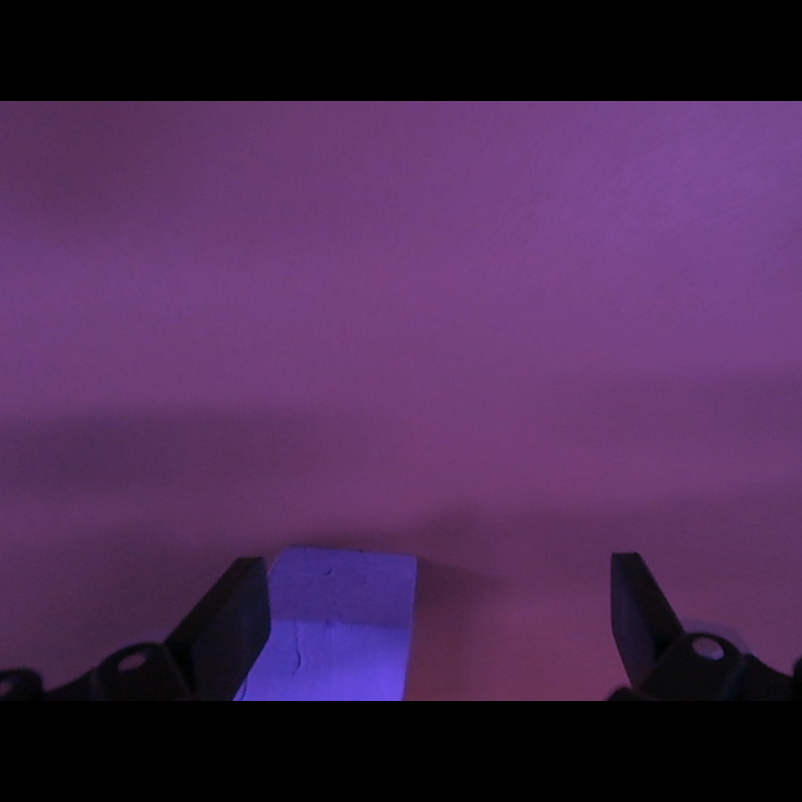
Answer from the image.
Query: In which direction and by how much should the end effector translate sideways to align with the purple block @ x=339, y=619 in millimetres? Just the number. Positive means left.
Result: 40
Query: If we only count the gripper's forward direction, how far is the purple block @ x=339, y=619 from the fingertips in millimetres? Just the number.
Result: 41
